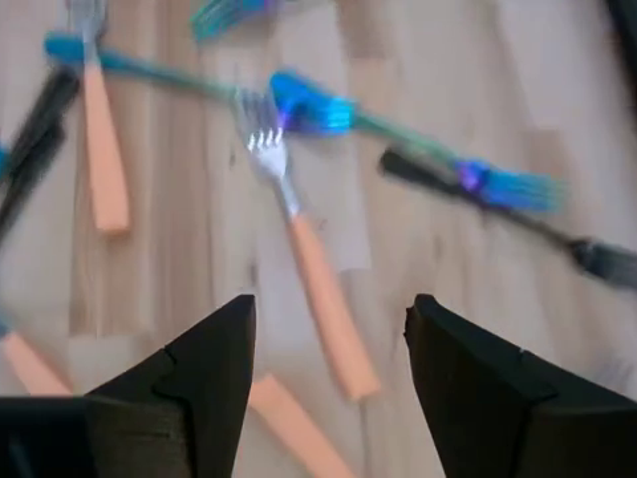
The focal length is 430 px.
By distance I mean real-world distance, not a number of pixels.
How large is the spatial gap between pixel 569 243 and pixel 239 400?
0.283 metres

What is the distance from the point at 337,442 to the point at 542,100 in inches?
11.13

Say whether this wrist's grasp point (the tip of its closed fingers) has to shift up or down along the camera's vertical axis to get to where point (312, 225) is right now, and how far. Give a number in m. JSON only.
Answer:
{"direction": "up", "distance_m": 0.028}

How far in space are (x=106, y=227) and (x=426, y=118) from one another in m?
0.220

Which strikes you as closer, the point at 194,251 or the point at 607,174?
the point at 194,251

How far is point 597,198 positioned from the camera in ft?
1.036

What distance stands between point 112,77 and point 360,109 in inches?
6.44

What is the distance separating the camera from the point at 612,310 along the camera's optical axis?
29.3 cm

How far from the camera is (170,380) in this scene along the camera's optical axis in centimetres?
6.2

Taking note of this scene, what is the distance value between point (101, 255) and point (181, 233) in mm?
46

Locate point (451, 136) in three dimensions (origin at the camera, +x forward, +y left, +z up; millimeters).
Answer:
(305, -92, 71)

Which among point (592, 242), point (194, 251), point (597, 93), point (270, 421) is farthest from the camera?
point (597, 93)

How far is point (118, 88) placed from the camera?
0.866ft

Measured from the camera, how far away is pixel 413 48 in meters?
0.320

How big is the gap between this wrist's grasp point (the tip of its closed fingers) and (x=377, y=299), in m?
0.156

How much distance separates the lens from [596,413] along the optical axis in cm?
4.9

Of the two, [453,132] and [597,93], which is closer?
[453,132]

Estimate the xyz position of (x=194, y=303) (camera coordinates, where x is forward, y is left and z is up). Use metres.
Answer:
(0.238, 0.070, -0.036)

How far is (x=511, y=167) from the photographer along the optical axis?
308 millimetres

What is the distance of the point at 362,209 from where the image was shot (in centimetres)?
27.6

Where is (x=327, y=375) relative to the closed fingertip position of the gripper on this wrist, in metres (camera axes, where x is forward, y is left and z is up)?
(0.133, -0.001, -0.058)

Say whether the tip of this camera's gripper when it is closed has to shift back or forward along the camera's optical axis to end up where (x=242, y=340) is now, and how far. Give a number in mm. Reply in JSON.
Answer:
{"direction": "back", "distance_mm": 24}

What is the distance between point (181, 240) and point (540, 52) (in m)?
0.308

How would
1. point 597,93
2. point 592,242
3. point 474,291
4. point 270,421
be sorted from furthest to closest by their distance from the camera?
point 597,93
point 592,242
point 474,291
point 270,421

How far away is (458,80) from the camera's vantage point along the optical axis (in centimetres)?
32.0

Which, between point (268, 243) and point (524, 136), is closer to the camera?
point (268, 243)

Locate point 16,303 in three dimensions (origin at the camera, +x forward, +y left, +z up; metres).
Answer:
(0.218, 0.162, -0.035)
